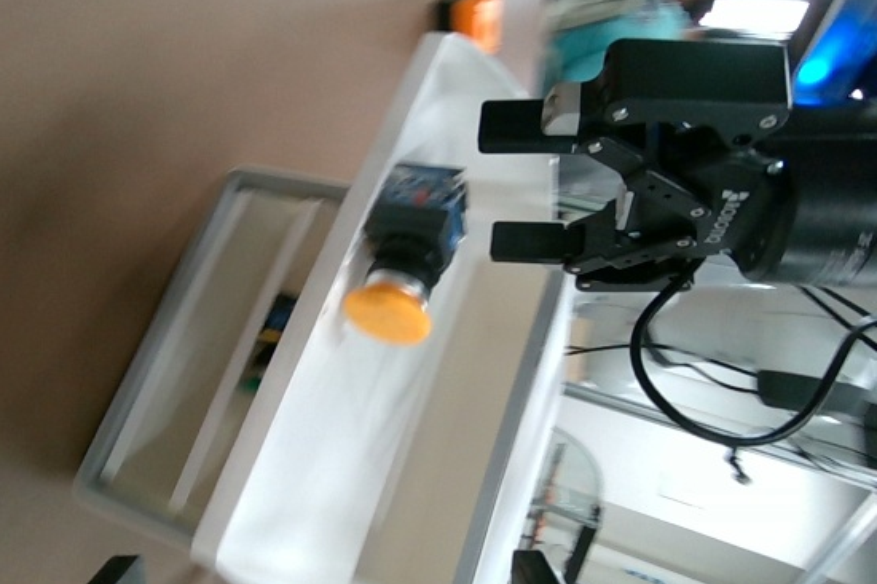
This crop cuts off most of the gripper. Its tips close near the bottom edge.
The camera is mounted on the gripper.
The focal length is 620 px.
1. Determine how far the end effector tips are from the yellow-capped button. [cm]
11.9 centimeters
